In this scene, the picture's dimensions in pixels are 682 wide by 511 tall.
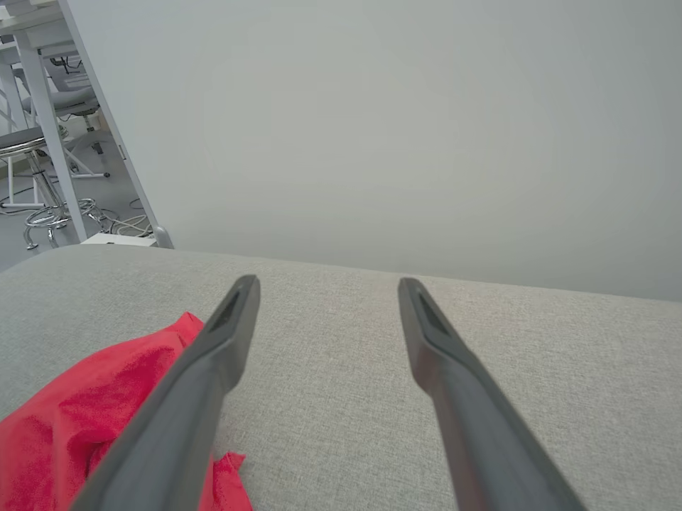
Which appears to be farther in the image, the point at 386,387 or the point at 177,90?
the point at 177,90

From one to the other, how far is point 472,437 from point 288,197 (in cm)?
63.0

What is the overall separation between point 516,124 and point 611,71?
4.27 inches

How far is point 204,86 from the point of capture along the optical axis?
0.589m

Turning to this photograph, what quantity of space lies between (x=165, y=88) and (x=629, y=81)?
27.45 inches

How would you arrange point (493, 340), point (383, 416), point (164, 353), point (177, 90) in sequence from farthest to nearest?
point (177, 90) > point (493, 340) > point (383, 416) > point (164, 353)

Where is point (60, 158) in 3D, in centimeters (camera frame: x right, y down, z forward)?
(-90.9, -31.6, 104.9)

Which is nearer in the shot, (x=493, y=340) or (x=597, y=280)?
(x=493, y=340)

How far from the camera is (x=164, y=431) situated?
0.191ft

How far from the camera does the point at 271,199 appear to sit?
26.90 inches

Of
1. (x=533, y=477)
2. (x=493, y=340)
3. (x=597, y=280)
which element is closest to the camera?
(x=533, y=477)

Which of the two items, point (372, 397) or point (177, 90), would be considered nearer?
point (372, 397)

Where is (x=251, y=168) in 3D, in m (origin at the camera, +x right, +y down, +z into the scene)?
(-0.171, -0.167, 0.658)

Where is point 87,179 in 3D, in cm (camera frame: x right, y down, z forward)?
(-163.1, -49.1, 210.0)

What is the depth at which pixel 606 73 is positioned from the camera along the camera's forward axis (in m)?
0.407

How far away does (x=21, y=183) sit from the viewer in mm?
2059

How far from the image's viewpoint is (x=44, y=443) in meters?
0.217

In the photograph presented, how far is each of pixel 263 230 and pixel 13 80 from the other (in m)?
1.553

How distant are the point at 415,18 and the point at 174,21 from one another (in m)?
0.386

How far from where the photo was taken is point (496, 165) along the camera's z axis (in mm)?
505

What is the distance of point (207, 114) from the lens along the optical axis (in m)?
0.622

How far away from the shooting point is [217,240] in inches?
32.03

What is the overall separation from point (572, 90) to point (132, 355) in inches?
21.10
